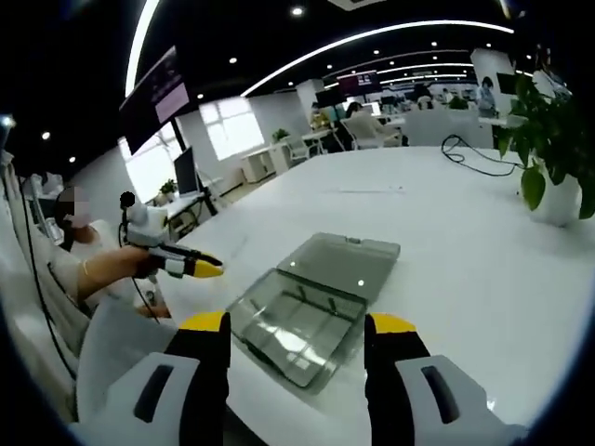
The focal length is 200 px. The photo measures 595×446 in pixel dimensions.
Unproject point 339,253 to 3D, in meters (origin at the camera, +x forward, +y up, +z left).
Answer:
(0.310, -0.041, -0.067)

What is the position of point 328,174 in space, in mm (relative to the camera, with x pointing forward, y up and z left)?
(805, 226, -130)

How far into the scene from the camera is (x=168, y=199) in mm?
2631

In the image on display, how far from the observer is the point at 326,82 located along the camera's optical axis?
15.625ft

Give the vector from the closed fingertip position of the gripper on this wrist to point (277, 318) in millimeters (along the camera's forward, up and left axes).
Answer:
(137, -69, 34)

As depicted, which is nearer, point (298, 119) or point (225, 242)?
point (225, 242)

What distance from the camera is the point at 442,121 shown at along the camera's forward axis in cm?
70.0

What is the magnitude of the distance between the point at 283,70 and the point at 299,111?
6.578ft

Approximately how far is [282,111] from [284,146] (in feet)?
8.642

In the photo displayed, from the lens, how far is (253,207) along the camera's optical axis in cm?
74.3

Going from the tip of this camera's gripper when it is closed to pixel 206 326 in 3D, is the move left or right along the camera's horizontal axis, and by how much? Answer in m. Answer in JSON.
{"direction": "left", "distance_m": 0.046}

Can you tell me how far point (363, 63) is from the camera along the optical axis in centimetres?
382.9

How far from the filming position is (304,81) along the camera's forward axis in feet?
15.432

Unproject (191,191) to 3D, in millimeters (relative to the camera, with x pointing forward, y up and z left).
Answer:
(888, 182, 544)

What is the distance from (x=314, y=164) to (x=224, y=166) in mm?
4178

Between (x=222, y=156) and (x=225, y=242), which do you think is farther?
(x=222, y=156)

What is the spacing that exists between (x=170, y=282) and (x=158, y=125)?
2.576ft

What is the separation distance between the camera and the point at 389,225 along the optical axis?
36.7cm

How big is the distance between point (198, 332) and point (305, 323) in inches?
7.78

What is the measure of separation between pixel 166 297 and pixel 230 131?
5114 mm

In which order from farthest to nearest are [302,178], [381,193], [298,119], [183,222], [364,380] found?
1. [298,119]
2. [183,222]
3. [302,178]
4. [381,193]
5. [364,380]

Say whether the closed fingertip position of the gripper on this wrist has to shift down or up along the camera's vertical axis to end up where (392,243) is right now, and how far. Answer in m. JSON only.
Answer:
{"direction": "up", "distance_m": 0.037}

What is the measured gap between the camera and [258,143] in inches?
198.69

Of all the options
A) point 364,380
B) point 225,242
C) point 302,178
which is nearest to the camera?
point 364,380

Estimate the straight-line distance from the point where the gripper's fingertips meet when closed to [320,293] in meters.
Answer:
0.127

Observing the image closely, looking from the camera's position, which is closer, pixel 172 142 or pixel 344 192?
pixel 344 192

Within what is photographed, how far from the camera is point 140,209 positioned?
24.9 centimetres
